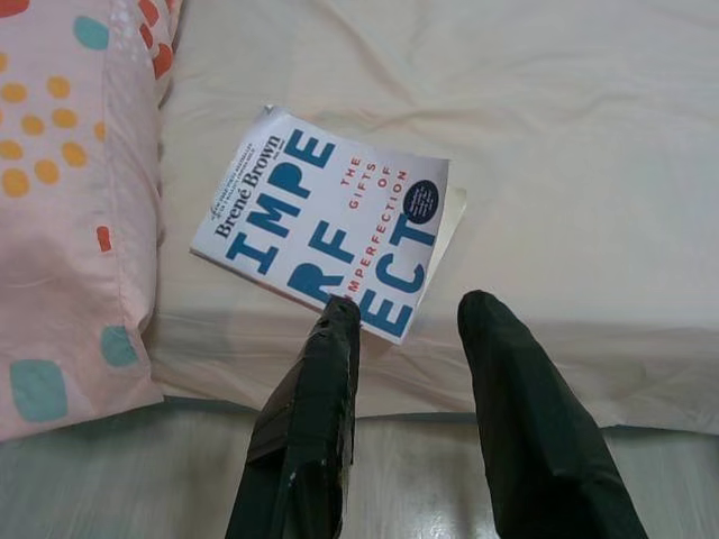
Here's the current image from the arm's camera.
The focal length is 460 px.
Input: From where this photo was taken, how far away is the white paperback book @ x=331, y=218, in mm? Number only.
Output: 383
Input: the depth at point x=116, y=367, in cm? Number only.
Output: 31.8
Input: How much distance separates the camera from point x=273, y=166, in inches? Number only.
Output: 15.9
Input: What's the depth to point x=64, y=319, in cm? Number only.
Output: 30.3
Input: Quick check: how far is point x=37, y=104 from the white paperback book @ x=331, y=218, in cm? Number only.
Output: 21.8
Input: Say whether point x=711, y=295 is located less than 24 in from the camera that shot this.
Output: yes
